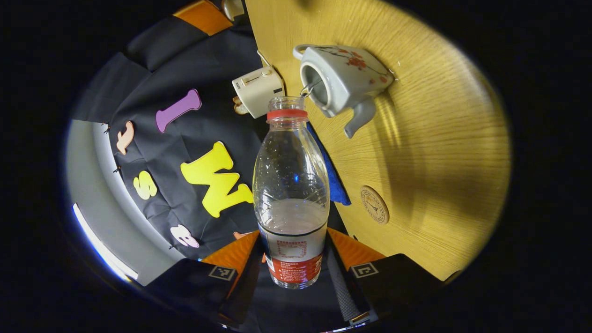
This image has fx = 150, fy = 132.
(1) How much farther off is point column 194, row 214 than point column 315, row 201? I need it in millimetres. Just the number.
Solution: 544
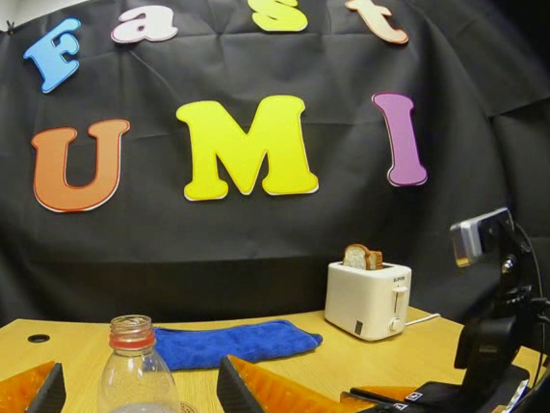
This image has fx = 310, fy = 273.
(2) How much farther off is point column 254, row 57 than point column 354, row 278? I need it in millimetres. Just the number.
Solution: 203
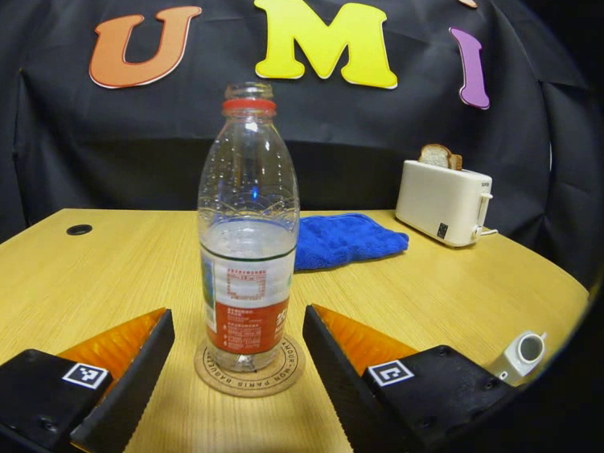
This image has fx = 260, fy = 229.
(3) How much farther off is point column 302, row 25 than point column 269, row 301? I need it in millimetres. Just the number.
Solution: 265
